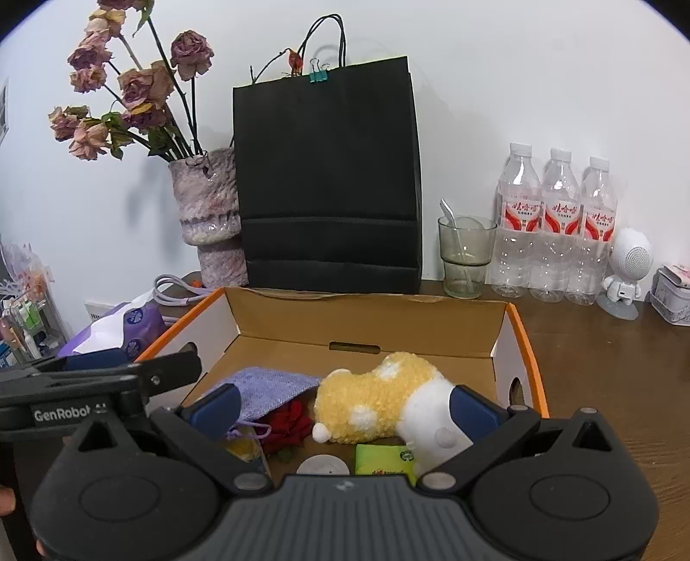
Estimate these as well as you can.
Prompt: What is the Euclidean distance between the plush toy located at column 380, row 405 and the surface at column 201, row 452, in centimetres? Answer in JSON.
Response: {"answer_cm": 17.3}

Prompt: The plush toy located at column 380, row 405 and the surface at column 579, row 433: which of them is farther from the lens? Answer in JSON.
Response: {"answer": "plush toy located at column 380, row 405"}

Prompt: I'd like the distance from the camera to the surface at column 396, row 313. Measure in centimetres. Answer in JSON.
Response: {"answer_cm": 32.5}

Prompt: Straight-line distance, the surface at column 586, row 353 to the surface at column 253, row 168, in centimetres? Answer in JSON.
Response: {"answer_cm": 49.1}

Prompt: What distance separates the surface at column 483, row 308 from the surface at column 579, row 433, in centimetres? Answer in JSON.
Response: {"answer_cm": 24.2}

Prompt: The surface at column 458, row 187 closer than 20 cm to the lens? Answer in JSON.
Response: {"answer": false}

